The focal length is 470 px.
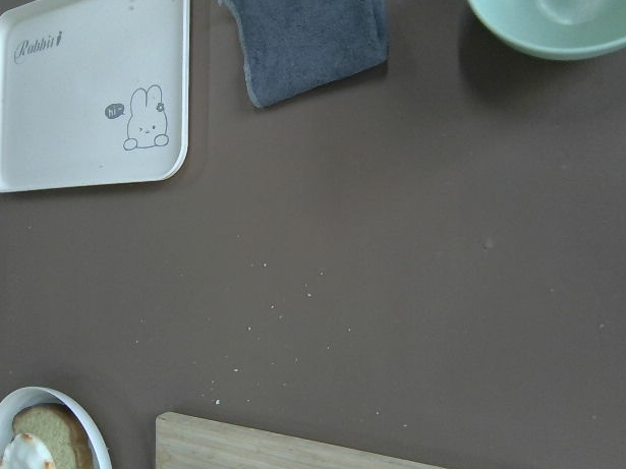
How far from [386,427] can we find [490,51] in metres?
0.286

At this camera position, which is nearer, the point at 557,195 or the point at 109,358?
the point at 557,195

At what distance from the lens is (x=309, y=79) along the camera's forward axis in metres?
0.382

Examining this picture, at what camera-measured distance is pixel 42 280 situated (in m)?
0.534

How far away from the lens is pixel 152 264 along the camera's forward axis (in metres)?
0.463

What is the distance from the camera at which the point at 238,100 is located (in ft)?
1.397

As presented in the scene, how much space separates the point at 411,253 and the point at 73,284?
372mm

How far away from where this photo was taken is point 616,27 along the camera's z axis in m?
0.277

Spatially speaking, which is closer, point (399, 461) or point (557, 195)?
point (557, 195)

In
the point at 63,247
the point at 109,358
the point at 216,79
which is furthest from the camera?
the point at 63,247

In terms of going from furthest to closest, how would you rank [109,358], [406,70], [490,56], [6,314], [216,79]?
[6,314]
[109,358]
[216,79]
[406,70]
[490,56]

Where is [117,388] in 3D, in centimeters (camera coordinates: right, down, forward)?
(-19.8, 15.6, 47.7)

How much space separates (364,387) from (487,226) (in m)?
0.152

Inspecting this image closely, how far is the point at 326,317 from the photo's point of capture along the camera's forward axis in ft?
1.248

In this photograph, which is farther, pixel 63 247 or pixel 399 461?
pixel 63 247

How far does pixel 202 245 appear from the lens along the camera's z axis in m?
0.437

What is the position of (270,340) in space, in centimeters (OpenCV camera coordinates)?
(-3.7, 9.1, 40.2)

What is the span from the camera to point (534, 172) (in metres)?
0.318

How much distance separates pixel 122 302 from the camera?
0.478m

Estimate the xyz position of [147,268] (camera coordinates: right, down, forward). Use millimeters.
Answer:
(-164, 33, 466)

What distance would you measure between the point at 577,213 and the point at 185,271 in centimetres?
32.7

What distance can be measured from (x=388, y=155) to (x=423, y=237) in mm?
69

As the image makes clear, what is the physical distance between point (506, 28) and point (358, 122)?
0.413 ft
